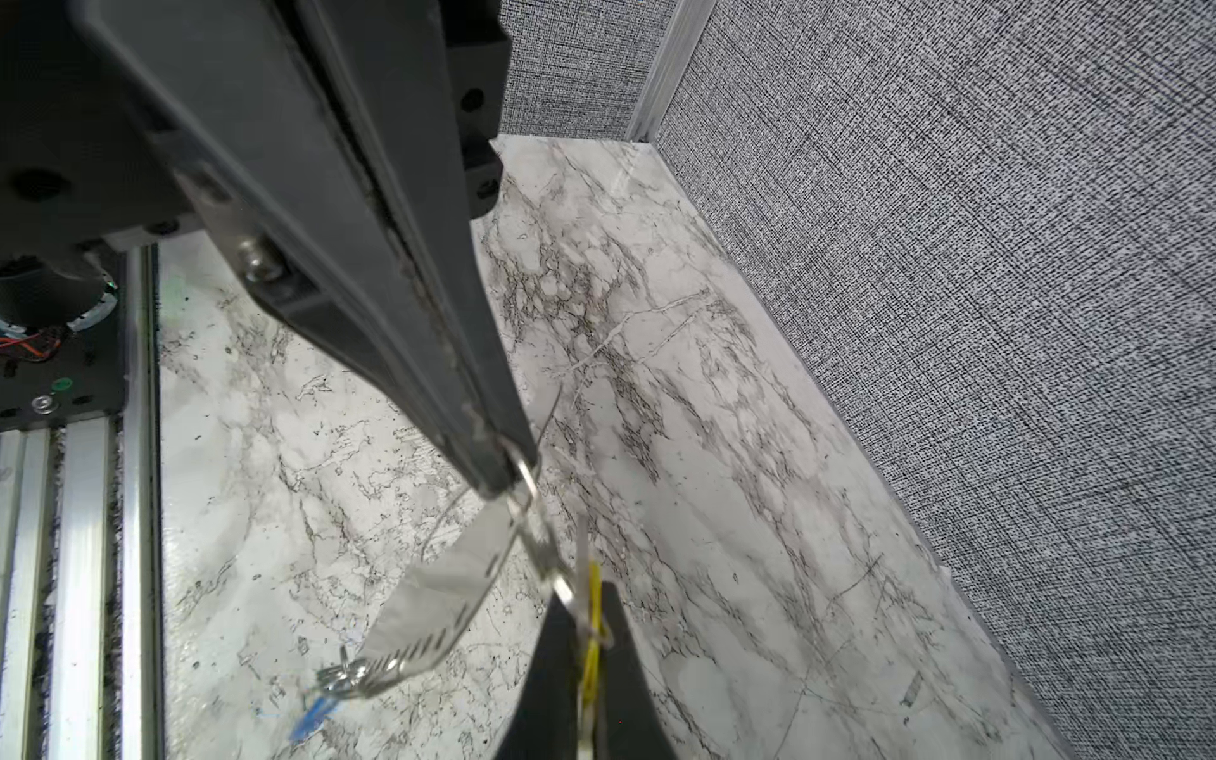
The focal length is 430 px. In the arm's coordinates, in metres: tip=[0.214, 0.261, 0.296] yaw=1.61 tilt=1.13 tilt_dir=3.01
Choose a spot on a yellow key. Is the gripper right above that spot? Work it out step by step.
Yellow key: pixel (593, 631)
Going straight down, the gripper lands at: (452, 672)
Gap right in the image ≈ -0.004 m
Gap up in the image ≈ -0.006 m (measured parallel to the ground, though from here the point appears above the landing spot)
Image right, in the arm's axes = (cos(yaw), sin(yaw)) = (cos(1.61), sin(1.61)) = (-0.039, 0.999)
Image up, in the arm's axes = (-sin(yaw), cos(yaw)) = (-0.999, -0.039)
Move = gap right × image right + gap up × image up = -0.004 × (-0.039, 0.999) + (-0.006) × (-0.999, -0.039) = (0.006, -0.004) m
New position = tip + move = (0.214, 0.261) + (0.006, -0.004) = (0.220, 0.257) m
Length of the move = √(0.006² + (-0.004)²) = 0.007 m
Lined up (within 0.02 m)? 0.007 < 0.02, so yes
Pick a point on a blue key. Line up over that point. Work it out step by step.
Blue key: pixel (311, 714)
Going straight down, the gripper lands at: (452, 672)
Gap right in the image ≈ -0.082 m
Gap up in the image ≈ -0.021 m
Image right, in the arm's axes = (cos(yaw), sin(yaw)) = (cos(1.61), sin(1.61)) = (-0.039, 0.999)
Image up, in the arm's axes = (-sin(yaw), cos(yaw)) = (-0.999, -0.039)
Move = gap right × image right + gap up × image up = -0.082 × (-0.039, 0.999) + (-0.021) × (-0.999, -0.039) = (0.024, -0.081) m
New position = tip + move = (0.214, 0.261) + (0.024, -0.081) = (0.238, 0.180) m
Length of the move = √(0.024² + (-0.081)²) = 0.084 m
Already lined up (within 0.02 m)? 0.084 ≥ 0.02, so no
